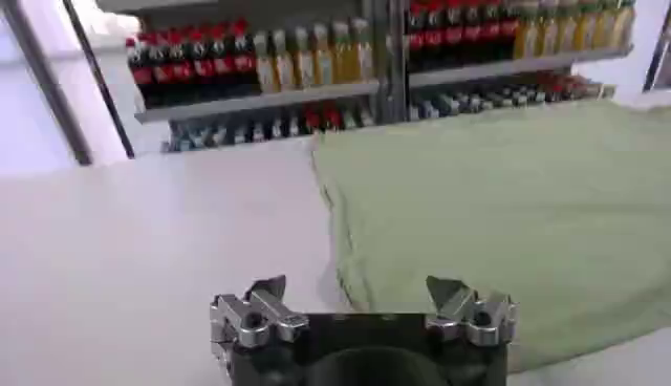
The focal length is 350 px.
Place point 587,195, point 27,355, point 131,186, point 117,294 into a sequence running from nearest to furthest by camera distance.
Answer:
point 27,355, point 117,294, point 587,195, point 131,186

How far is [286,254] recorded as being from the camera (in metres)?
0.34

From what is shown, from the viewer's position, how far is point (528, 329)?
23.6 centimetres

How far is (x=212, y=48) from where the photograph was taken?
117.8 centimetres

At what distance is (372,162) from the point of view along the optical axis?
500 millimetres

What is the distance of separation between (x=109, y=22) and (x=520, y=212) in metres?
1.83

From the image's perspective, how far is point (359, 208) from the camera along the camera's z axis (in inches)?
15.54

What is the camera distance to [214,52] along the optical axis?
3.875 ft

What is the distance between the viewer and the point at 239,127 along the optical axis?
1426 millimetres

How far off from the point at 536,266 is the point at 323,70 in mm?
1106

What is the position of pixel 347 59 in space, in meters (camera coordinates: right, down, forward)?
(0.040, -0.497, 1.242)

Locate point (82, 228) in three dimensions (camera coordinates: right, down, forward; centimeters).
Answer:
(-30.8, 3.7, 41.6)

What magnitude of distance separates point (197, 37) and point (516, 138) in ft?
3.62

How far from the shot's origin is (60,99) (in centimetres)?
173.0

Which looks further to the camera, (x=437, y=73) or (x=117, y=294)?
(x=437, y=73)

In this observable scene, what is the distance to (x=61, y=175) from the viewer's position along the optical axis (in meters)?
0.57

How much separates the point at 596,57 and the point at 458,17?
568 mm

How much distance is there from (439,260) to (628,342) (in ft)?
0.44

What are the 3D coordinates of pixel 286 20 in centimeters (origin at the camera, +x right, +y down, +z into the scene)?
(-20.4, -72.8, 141.7)

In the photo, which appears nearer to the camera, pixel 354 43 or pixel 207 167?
pixel 207 167

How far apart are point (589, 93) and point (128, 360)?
170.1 centimetres

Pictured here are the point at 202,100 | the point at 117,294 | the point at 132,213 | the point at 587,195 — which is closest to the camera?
the point at 117,294

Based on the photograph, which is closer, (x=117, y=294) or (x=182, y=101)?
(x=117, y=294)
